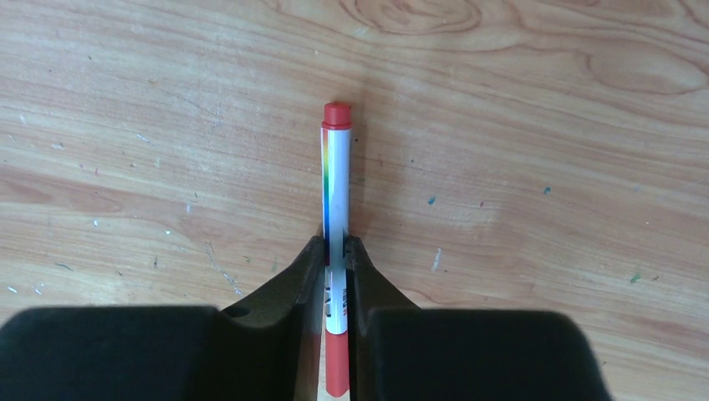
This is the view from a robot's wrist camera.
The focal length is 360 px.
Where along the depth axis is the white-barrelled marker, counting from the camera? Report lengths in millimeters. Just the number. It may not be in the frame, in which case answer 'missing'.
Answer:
129
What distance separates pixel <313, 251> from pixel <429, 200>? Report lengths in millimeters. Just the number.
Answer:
52
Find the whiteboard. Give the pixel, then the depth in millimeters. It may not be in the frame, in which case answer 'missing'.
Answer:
missing
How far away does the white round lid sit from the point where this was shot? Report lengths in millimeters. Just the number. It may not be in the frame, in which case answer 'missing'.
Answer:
missing
